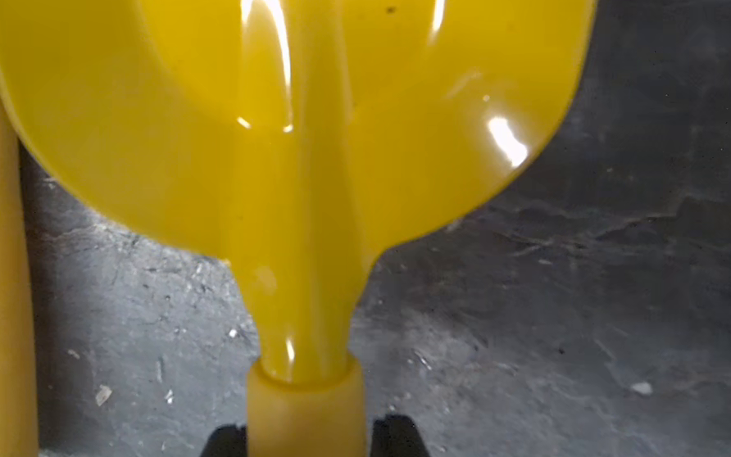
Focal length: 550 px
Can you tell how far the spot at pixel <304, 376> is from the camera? I'd estimate 0.078m.
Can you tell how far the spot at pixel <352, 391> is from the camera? I'd estimate 0.080m.
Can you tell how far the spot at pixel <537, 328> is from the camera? I'd estimate 0.131m.
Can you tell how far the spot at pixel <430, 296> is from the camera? I'd estimate 0.131m.
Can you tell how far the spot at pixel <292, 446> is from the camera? I'd estimate 0.076m.
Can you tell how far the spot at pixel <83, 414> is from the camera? I'd estimate 0.149m.
